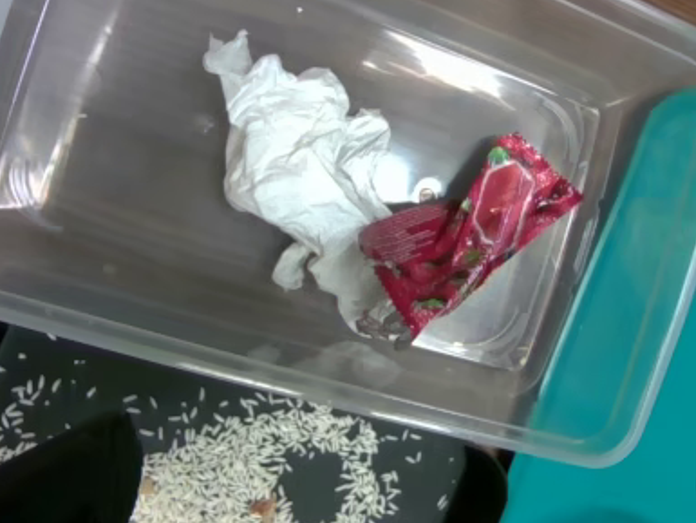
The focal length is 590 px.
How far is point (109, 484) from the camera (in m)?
0.09
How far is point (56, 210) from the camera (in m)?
0.29
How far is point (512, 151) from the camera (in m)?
0.31
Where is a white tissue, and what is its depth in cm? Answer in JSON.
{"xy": [302, 152], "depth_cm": 26.2}
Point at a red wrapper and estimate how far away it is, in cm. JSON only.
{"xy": [443, 243], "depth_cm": 29.3}
